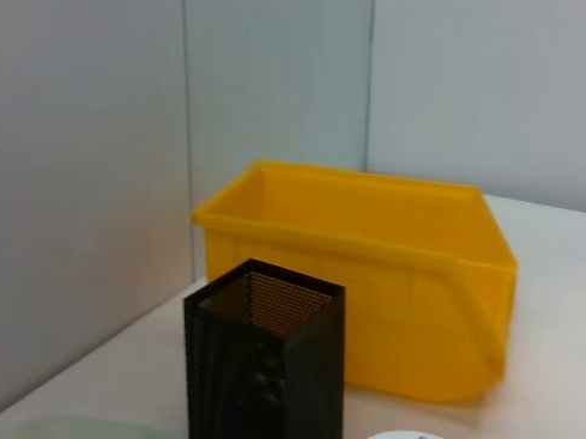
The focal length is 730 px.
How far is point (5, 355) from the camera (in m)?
0.507
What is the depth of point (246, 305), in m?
0.487
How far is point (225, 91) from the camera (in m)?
0.685
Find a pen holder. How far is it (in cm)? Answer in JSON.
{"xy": [265, 367], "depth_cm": 40.1}
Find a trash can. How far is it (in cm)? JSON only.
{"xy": [379, 272], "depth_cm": 48.5}
